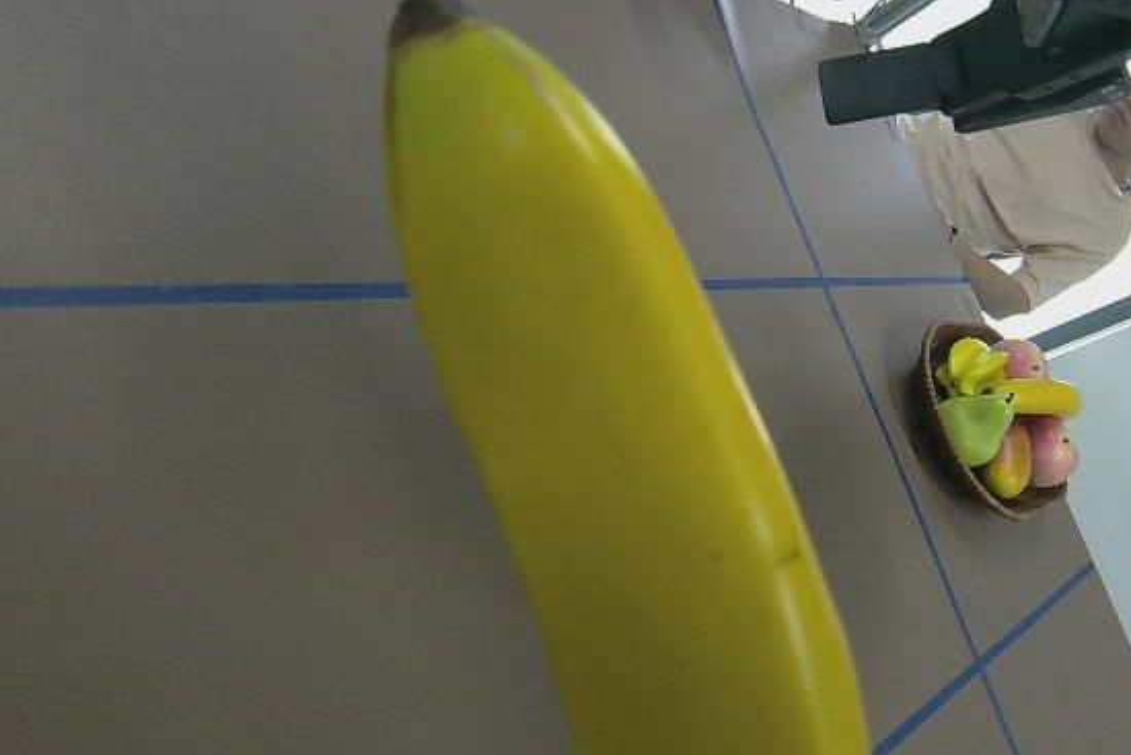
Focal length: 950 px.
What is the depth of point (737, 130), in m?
0.998
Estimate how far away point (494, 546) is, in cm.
56.0
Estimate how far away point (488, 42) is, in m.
0.123
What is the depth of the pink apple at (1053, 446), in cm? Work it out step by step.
Physical size ≈ 7.5 cm
Edges: (1051, 417), (1056, 484)
Size in pixels = √((1056 - 1051)² + (484 - 417)²) = 67 px
Depth = focal length · physical size / size in pixels = 950 · 7.5 / 67 = 106.3 cm
